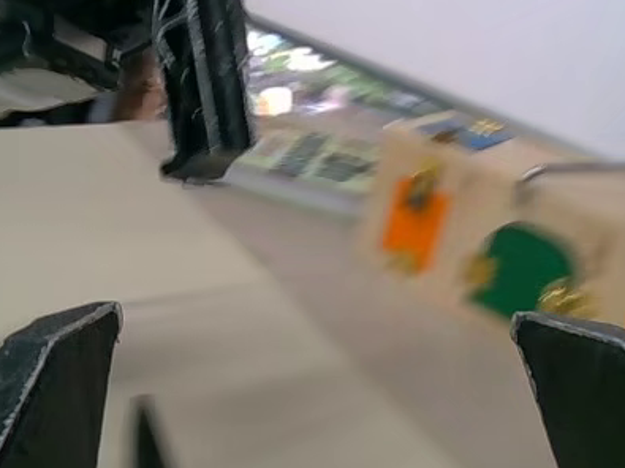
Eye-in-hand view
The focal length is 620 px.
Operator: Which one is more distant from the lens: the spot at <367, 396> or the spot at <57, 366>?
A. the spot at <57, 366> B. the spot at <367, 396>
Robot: B.
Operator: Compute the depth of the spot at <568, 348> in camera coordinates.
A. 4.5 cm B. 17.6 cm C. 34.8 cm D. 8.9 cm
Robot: D.
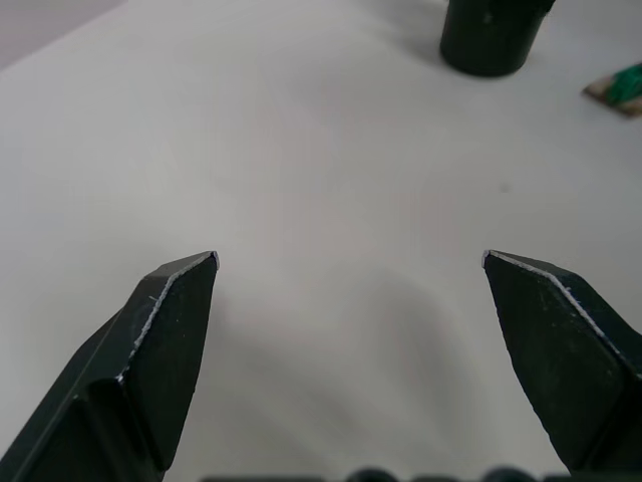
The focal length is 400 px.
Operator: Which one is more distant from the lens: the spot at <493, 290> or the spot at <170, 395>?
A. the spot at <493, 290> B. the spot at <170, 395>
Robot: A.
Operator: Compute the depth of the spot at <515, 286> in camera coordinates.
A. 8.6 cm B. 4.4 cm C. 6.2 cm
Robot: A.
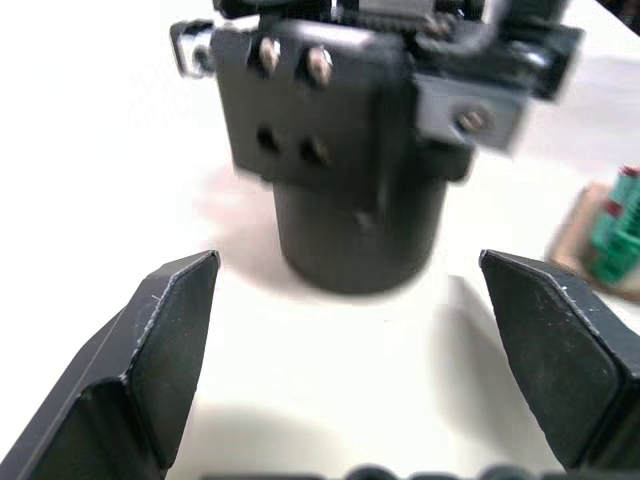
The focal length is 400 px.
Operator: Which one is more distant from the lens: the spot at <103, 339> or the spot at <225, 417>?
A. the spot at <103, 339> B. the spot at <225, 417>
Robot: B.
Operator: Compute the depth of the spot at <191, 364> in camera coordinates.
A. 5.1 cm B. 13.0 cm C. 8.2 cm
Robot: C.
